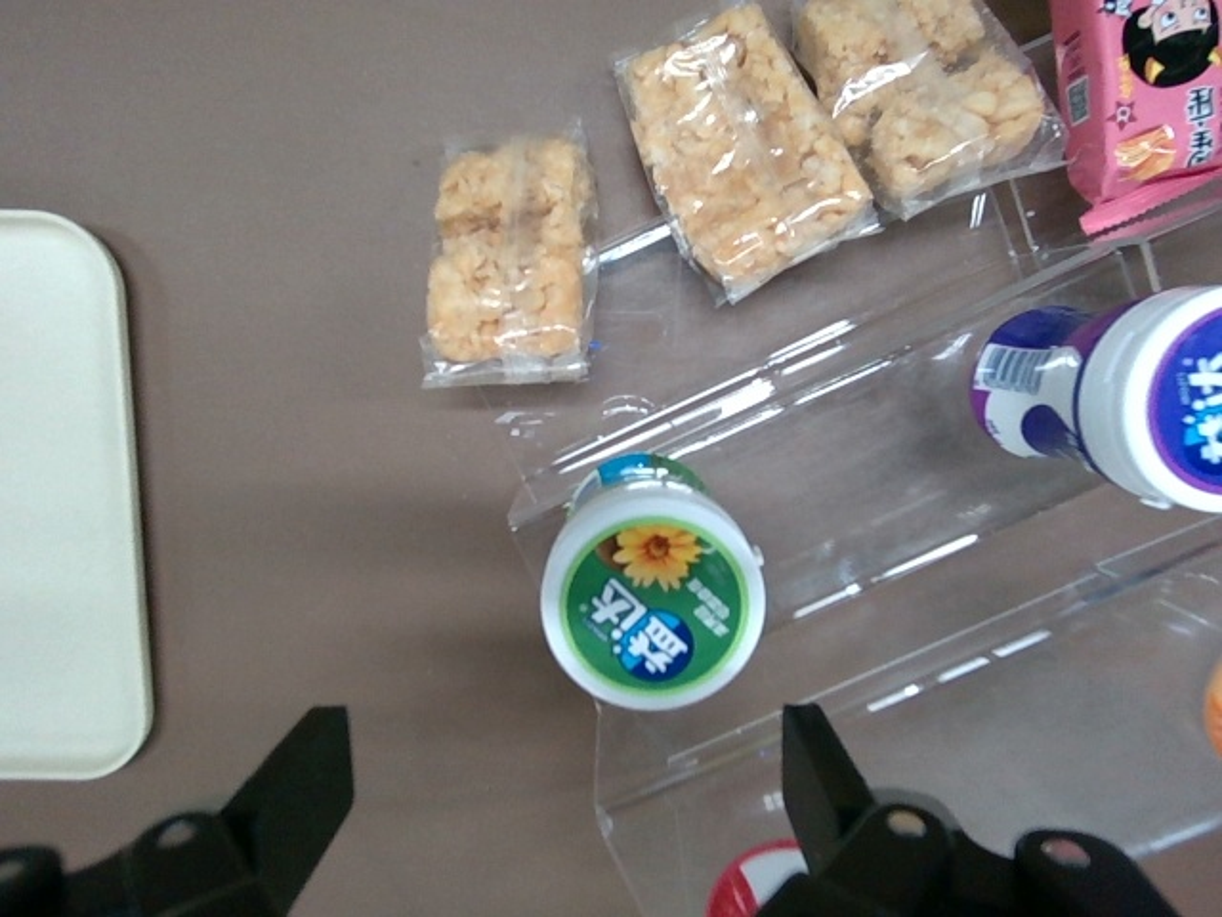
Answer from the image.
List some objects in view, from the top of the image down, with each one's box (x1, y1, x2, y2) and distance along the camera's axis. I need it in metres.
1. pink snack bag: [1050, 0, 1222, 235], 0.259 m
2. wrapped rice cracker snack: [794, 0, 1064, 218], 0.277 m
3. wrapped rice cracker snack: [615, 4, 878, 302], 0.291 m
4. wrapped rice cracker snack: [422, 128, 598, 388], 0.284 m
5. clear plastic tray: [485, 172, 1222, 917], 0.338 m
6. white plastic tray: [0, 210, 153, 779], 0.356 m

